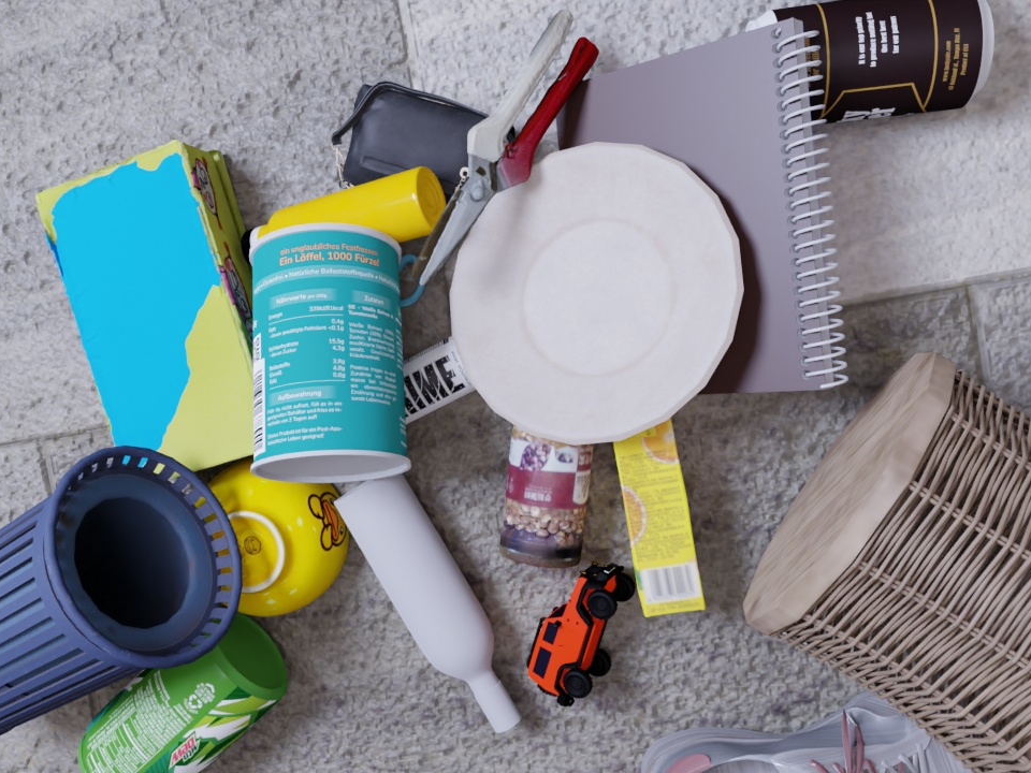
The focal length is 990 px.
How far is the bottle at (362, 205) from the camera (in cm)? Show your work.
Edges: (249, 247), (442, 189)
Real size across the view ≈ 13.6 cm
Size in pixels = √((442 - 249)² + (247 - 189)²) = 202 px
Distance = focal length × real size / size in pixels = 990 × 13.6 / 202 = 66.7 cm
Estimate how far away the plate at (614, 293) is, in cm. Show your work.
Edges: (597, 143), (597, 444)
Real size across the view ≈ 18.9 cm
Size in pixels = 444 - 143 = 301 px
Distance = focal length × real size / size in pixels = 990 × 18.9 / 301 = 62.2 cm
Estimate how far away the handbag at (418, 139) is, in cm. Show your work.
Edges: (338, 128), (465, 165)
Real size across the view ≈ 8.9 cm
Size in pixels = √((465 - 338)² + (165 - 128)²) = 132 px
Distance = focal length × real size / size in pixels = 990 × 8.9 / 132 = 66.8 cm
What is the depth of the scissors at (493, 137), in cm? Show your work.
Edges: (596, 46), (413, 295)
Real size across the view ≈ 19.5 cm
Size in pixels = √((596 - 413)² + (295 - 46)²) = 309 px
Distance = focal length × real size / size in pixels = 990 × 19.5 / 309 = 62.5 cm
